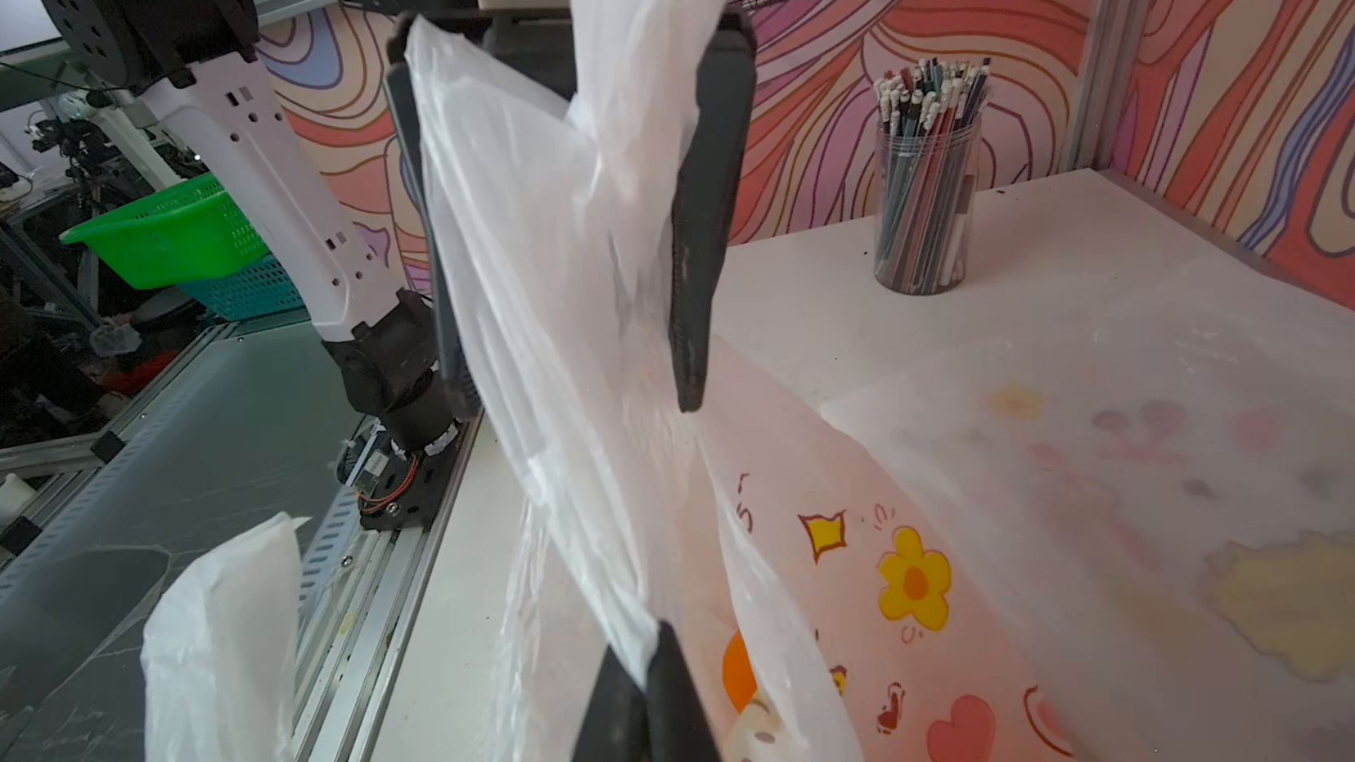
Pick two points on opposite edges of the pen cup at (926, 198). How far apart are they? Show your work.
Real size ≈ 14.4 cm
Edge pixels: (926, 294), (927, 135)
Apparent size = √((927 - 926)² + (294 - 135)²) = 159 px
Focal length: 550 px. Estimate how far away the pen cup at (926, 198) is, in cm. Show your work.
Distance = focal length × real size / apparent size = 550 × 14.4 / 159 = 49.8 cm
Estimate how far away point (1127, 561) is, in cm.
32.1
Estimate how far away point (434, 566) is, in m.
0.441
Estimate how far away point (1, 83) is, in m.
0.665
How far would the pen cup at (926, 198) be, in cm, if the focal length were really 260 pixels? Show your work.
Distance = focal length × real size / apparent size = 260 × 14.4 / 159 = 23.5 cm
